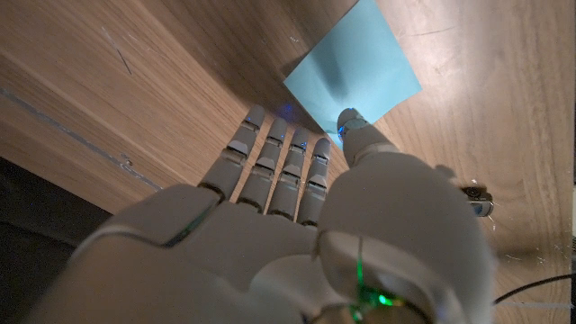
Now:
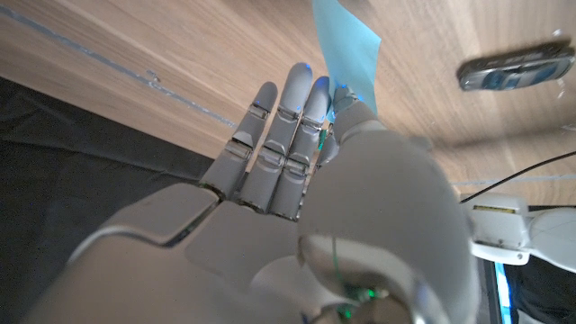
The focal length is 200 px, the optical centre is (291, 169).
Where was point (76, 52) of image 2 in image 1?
[53, 129]
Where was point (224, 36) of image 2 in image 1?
[202, 140]
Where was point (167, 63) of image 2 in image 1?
[144, 151]
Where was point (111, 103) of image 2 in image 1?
[72, 175]
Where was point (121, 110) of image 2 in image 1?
[81, 183]
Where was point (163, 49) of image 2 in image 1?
[142, 140]
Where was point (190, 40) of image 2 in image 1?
[170, 138]
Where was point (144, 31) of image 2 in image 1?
[128, 124]
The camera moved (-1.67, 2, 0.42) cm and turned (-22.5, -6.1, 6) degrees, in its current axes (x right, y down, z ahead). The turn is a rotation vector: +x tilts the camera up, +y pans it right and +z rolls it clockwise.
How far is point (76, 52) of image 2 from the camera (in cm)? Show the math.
Same point in image 1: (53, 129)
Lens distortion: small, but non-square pixels can throw off triangulation
Depth ~ 28.6 cm
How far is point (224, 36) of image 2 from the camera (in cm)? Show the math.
Same point in image 1: (202, 140)
Lens distortion: small, but non-square pixels can throw off triangulation
Depth ~ 22.0 cm
